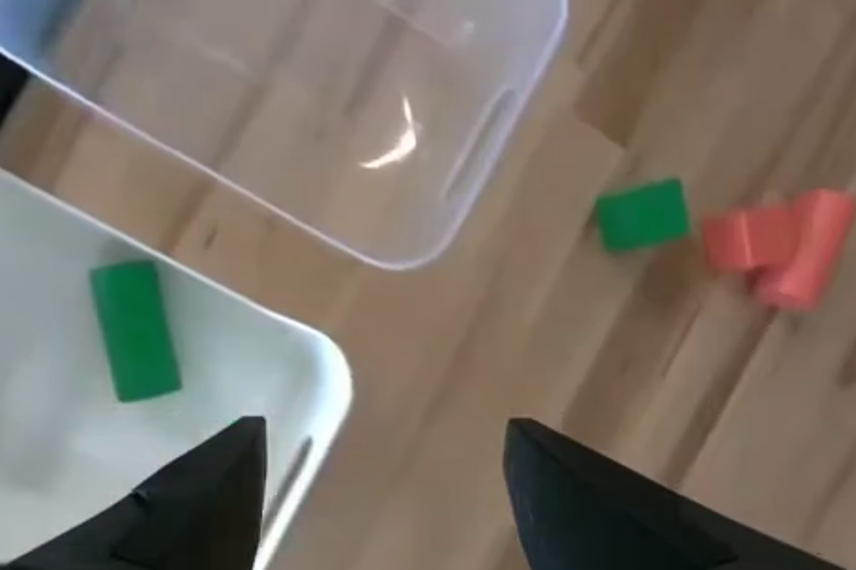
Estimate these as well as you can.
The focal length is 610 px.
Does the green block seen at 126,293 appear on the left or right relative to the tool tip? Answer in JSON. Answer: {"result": "left"}
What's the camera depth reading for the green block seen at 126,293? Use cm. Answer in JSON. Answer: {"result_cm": 26.6}
